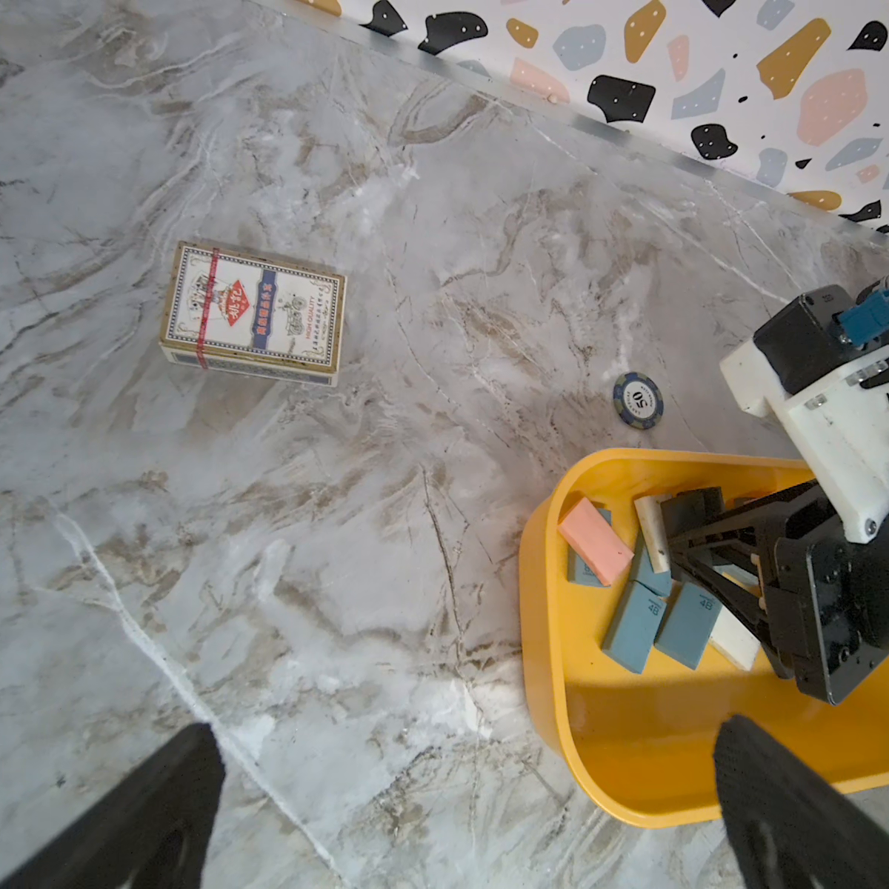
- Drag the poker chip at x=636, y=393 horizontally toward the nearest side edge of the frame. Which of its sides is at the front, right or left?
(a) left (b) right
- b
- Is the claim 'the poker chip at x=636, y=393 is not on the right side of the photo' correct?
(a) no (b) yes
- a
